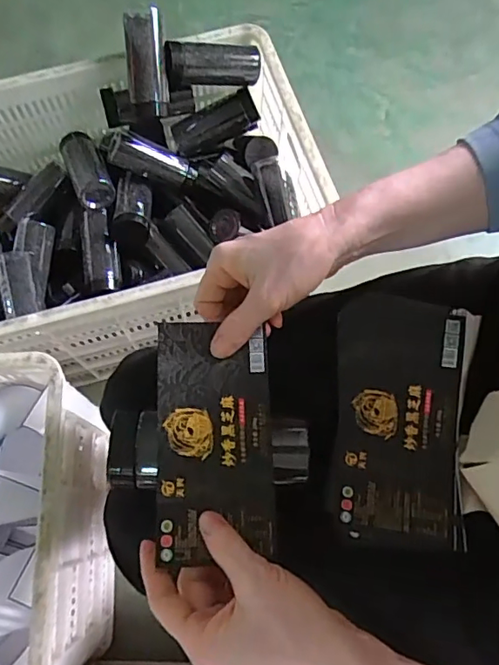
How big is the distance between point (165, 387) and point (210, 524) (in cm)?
10.4

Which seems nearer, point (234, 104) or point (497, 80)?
point (234, 104)

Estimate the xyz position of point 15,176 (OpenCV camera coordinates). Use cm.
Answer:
(-43.7, -29.1, 95.1)

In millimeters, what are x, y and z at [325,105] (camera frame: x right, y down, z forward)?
(174, -525, 1199)

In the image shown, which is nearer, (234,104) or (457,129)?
(234,104)

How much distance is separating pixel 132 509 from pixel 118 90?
691 millimetres

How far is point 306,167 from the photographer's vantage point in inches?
31.34

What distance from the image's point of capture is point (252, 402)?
1.323 ft

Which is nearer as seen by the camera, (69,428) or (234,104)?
(69,428)

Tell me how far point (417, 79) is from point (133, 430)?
3.929ft

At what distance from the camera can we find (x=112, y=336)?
829 millimetres

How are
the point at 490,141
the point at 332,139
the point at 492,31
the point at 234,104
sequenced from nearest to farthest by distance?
1. the point at 490,141
2. the point at 234,104
3. the point at 332,139
4. the point at 492,31

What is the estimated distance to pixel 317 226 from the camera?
37.5 cm

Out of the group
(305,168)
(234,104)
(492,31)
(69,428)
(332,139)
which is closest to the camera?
(69,428)

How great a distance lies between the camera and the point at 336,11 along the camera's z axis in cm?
134.3

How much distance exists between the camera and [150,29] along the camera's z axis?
0.767 metres

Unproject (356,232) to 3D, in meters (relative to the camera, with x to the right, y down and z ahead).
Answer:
(0.076, -0.072, 0.374)

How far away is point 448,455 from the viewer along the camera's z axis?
421mm

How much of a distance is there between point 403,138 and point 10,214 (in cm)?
83.8

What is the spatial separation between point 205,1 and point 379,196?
1.242 metres

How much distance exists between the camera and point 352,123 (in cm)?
120.5

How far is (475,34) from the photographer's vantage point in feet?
4.296

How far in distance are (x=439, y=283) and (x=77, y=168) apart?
26.39 inches
